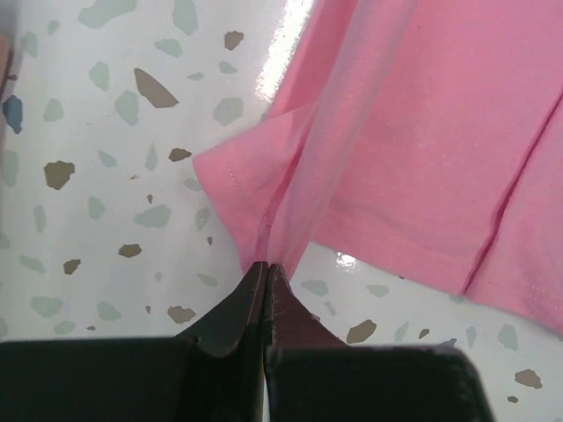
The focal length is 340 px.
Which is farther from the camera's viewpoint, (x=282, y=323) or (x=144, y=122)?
(x=144, y=122)

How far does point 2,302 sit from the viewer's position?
0.211 m

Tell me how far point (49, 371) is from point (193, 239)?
17.4 cm

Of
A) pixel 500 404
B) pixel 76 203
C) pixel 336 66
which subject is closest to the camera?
pixel 336 66

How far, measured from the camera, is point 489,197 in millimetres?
198

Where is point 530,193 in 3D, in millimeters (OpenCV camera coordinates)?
(141, -12, 197)

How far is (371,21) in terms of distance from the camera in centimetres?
16.5

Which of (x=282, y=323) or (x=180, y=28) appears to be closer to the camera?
(x=282, y=323)

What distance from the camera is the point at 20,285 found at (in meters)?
0.209

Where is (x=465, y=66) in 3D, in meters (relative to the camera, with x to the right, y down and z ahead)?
(0.097, -0.080, 0.183)

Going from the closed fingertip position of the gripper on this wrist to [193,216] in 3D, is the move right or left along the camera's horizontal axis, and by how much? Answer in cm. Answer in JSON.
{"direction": "left", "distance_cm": 4.7}

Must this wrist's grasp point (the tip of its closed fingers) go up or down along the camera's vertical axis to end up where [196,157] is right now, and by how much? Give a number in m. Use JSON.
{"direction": "up", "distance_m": 0.055}

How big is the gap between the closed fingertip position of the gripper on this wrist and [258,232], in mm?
47

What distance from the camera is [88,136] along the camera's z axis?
7.45 inches

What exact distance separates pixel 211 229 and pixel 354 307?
0.100 m

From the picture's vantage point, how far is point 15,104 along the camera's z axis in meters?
0.185

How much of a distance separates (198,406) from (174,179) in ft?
0.550

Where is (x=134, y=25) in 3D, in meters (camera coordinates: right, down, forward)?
(-0.080, -0.098, 0.177)

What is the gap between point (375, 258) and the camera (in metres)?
0.206

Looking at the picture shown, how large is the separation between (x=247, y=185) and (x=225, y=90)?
5.3 centimetres

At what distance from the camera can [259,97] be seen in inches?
7.30

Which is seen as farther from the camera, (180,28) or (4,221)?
(4,221)

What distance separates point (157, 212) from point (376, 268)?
0.134 meters

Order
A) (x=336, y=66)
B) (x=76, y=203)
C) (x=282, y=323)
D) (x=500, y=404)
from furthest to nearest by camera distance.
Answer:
(x=500, y=404) → (x=76, y=203) → (x=336, y=66) → (x=282, y=323)

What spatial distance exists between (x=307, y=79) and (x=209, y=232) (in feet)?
0.334

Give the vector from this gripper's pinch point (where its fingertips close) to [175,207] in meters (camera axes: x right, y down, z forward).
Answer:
(-0.057, -0.028, 0.050)

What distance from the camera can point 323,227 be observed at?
0.201 m
